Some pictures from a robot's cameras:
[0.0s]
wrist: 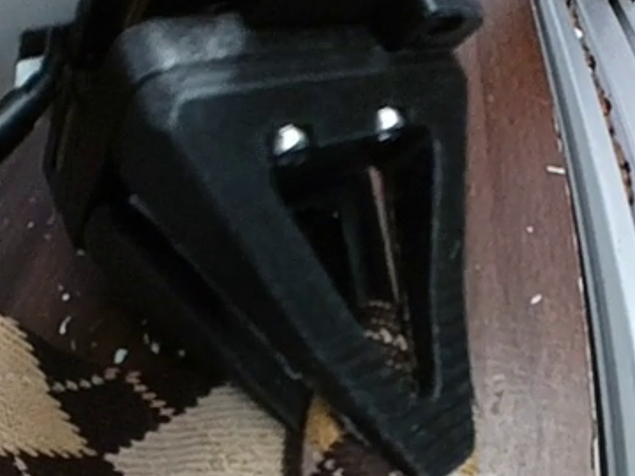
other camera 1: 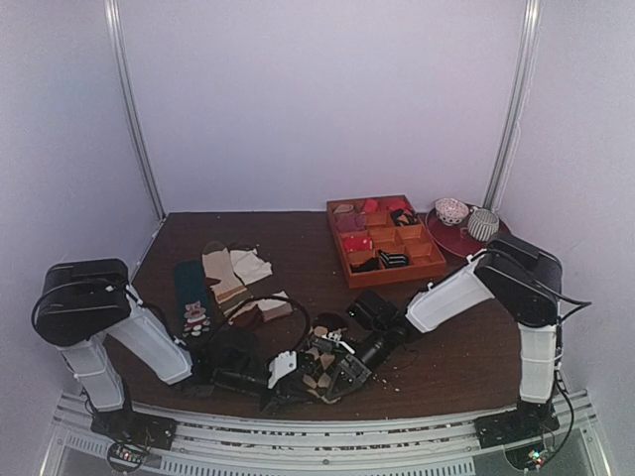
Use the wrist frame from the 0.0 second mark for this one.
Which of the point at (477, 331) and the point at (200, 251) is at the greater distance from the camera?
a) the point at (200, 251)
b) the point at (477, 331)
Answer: b
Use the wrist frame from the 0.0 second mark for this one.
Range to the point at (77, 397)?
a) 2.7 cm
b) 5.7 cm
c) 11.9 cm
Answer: c
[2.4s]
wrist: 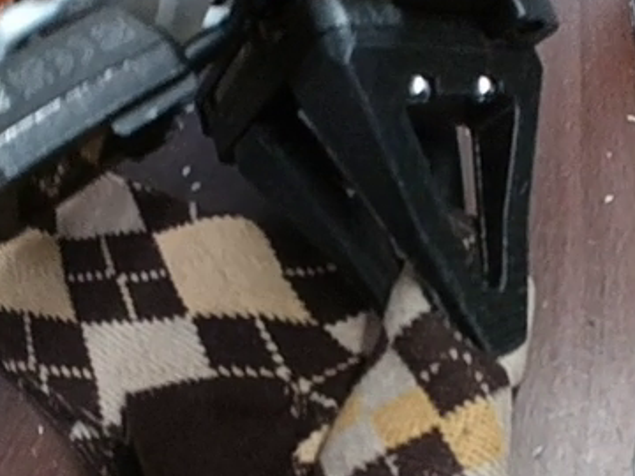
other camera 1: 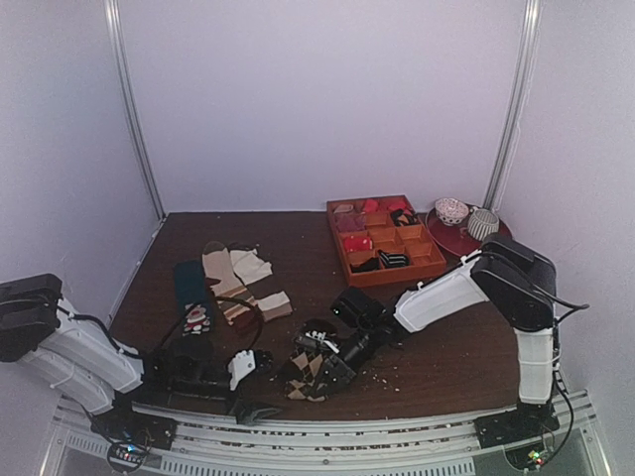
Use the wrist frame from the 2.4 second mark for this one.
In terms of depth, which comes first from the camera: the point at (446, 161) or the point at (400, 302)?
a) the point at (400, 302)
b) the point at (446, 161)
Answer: a
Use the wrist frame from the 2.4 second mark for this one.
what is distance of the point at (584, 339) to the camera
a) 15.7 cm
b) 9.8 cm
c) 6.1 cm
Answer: a
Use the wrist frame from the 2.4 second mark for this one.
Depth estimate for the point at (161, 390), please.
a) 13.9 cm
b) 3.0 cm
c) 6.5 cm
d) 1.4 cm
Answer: a
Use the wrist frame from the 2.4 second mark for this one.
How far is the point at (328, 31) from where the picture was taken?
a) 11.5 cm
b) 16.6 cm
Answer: a
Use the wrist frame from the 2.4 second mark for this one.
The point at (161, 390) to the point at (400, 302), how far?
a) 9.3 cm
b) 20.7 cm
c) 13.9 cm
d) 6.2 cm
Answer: d
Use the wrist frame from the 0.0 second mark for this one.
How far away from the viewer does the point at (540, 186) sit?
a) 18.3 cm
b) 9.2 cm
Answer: a
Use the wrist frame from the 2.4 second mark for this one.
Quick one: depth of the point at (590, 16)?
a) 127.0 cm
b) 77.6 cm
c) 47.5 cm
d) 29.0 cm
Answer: d
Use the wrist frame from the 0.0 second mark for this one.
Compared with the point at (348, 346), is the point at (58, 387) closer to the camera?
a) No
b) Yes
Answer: a
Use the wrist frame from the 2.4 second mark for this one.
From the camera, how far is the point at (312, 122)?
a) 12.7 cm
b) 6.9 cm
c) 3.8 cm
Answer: a
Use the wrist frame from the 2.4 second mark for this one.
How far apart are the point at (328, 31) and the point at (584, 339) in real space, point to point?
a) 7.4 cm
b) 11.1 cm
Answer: b
